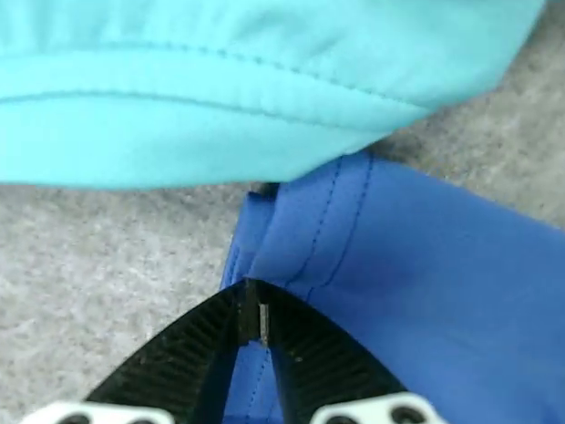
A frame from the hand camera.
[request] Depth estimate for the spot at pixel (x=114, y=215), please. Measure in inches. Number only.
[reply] 4.3
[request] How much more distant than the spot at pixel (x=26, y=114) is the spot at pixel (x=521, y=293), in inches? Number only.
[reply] 2.0
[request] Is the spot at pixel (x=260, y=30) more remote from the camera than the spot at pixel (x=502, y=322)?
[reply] No.
